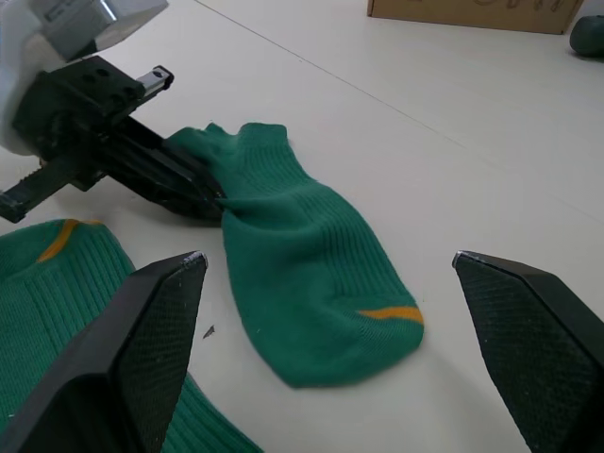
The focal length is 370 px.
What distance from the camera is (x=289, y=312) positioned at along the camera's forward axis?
0.15 m

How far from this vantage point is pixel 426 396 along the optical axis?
0.13 meters

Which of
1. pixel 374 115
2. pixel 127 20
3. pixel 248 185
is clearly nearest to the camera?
pixel 127 20

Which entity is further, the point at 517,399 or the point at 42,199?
the point at 42,199

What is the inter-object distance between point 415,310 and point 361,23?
0.42 meters

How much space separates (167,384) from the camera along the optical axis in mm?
74

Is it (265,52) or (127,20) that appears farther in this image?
(265,52)

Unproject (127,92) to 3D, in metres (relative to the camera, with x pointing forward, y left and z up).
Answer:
(0.184, 0.087, 0.066)

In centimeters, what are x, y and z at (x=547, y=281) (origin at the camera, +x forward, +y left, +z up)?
(7.2, -4.8, -1.1)

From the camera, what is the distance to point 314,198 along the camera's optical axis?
19.2cm

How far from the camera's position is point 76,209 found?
0.693 ft

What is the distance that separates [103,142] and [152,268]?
129 millimetres

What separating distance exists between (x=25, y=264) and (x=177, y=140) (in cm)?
10.8

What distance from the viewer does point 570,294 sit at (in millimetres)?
69

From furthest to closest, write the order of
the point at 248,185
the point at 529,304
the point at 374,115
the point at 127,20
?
the point at 374,115
the point at 248,185
the point at 127,20
the point at 529,304

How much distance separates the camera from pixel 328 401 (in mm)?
134

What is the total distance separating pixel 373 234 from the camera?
0.19m

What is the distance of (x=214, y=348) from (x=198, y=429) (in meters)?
0.03

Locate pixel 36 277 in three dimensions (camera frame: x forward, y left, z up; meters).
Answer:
(0.174, 0.126, -0.025)

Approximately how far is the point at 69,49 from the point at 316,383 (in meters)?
0.16

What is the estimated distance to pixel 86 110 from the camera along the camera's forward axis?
0.17 metres

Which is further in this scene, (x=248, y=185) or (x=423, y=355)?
(x=248, y=185)

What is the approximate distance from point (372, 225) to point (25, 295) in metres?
0.17
